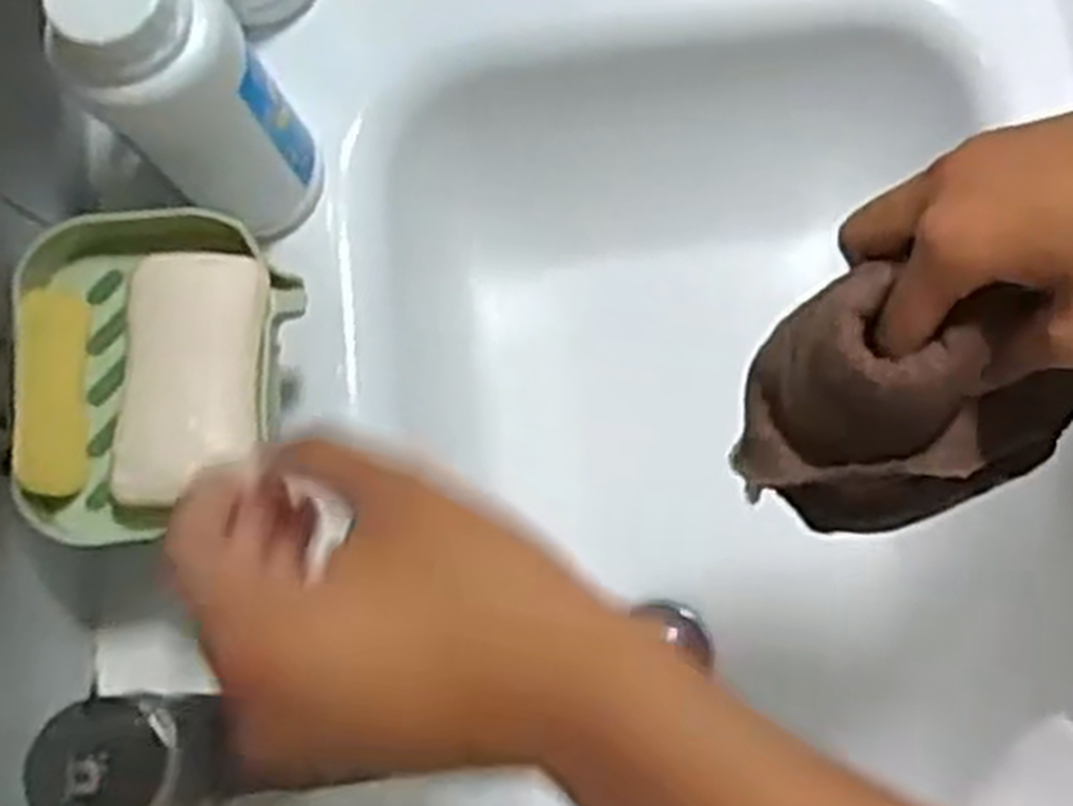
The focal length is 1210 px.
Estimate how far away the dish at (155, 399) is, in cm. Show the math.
Opposite edges: (148, 210), (148, 542)
Physical size ~ 13.2 cm
Size in the image = 542 - 210 = 332 px
Distance = focal length * physical size / size in the image = 1210 * 13.2 / 332 = 48.1 cm
